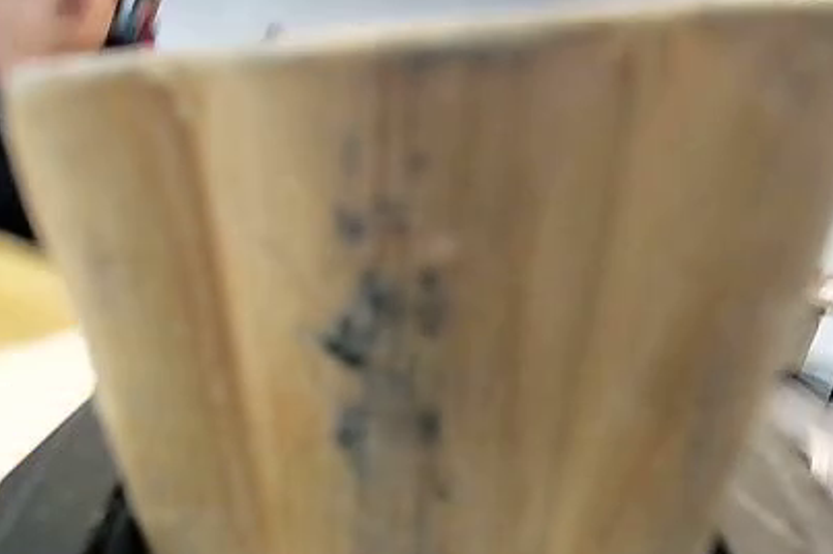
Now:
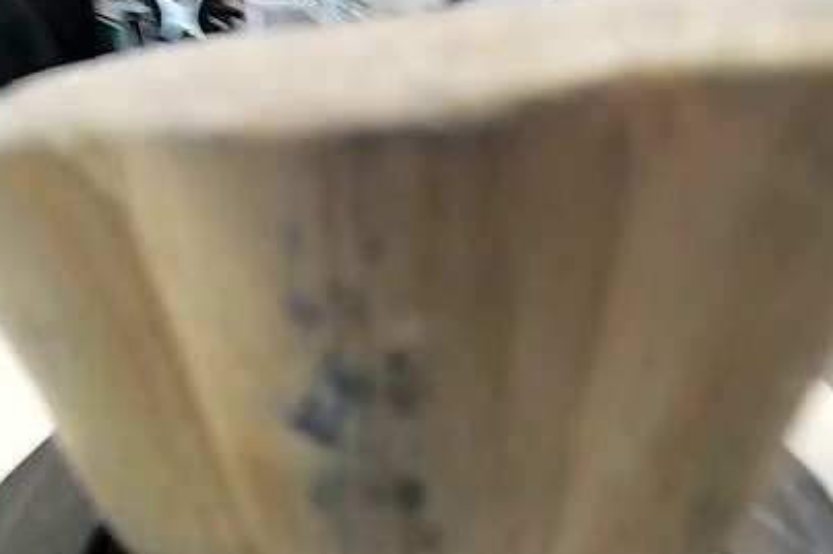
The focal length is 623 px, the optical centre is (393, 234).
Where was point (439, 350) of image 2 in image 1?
moved
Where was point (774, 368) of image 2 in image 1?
on the gripper
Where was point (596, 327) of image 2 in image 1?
moved
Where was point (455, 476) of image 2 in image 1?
moved
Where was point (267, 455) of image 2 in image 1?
moved
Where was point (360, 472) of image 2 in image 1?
moved
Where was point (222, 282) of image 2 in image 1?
moved
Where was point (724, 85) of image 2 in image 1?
on the gripper
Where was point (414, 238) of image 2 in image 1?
moved
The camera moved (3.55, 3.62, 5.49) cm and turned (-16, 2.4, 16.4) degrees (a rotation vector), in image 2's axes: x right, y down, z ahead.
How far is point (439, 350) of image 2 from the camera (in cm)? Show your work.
In image 1: it moved, so can't triangulate
Depth ≈ 4.7 cm
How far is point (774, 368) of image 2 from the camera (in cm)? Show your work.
In image 1: it moves with the camera, so can't triangulate
Depth ≈ 4.8 cm
